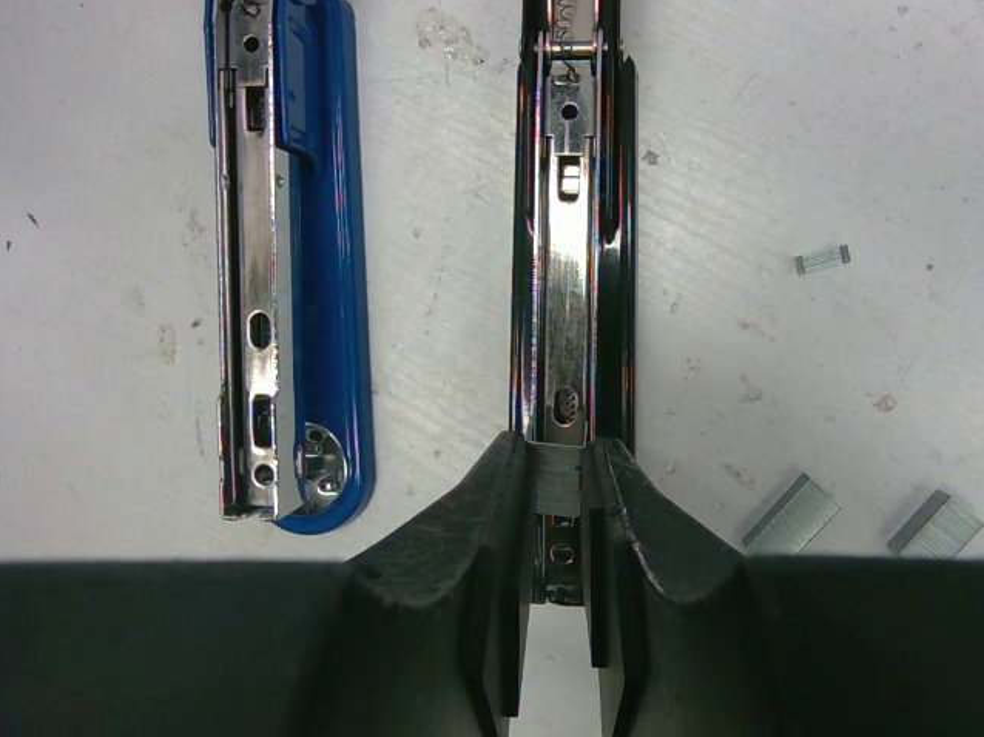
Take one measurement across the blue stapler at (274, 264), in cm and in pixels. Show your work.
Physical size ≈ 3.7 cm
Edges: (219, 266), (362, 261)
Size in pixels = √((362 - 219)² + (266 - 261)²) = 143 px
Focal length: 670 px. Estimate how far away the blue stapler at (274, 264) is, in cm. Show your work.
Distance = focal length × physical size / size in pixels = 670 × 3.7 / 143 = 17.3 cm
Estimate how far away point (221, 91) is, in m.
0.17
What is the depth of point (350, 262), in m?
0.19
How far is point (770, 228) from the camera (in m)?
0.18
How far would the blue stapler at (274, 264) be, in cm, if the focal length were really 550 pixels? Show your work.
Distance = focal length × physical size / size in pixels = 550 × 3.7 / 143 = 14.2 cm
